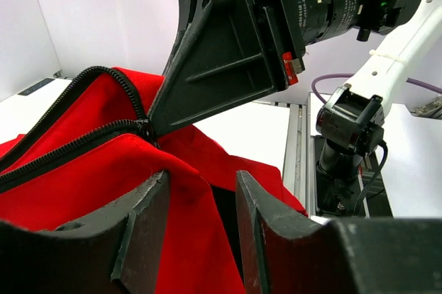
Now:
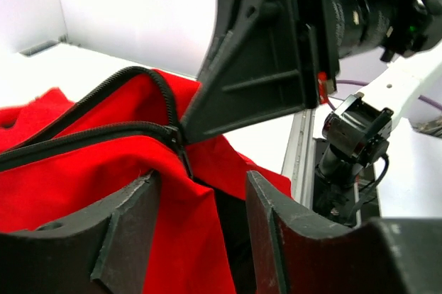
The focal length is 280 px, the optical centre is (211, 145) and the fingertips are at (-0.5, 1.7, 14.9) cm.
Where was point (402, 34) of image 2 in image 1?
[373, 10]
